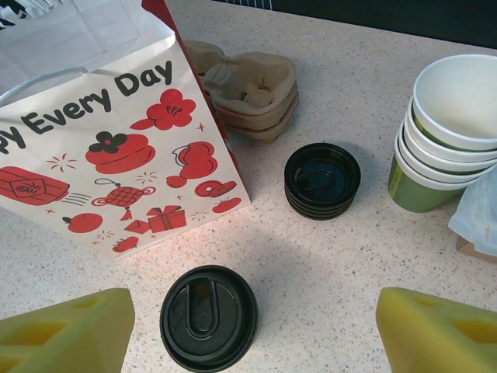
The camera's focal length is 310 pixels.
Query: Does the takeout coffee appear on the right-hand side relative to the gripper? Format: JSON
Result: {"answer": false}
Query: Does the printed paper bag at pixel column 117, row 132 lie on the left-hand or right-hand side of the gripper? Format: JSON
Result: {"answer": "left"}
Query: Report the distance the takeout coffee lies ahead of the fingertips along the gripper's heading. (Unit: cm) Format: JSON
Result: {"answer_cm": 11.6}
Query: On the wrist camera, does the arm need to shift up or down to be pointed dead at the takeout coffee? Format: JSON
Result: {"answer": "down"}
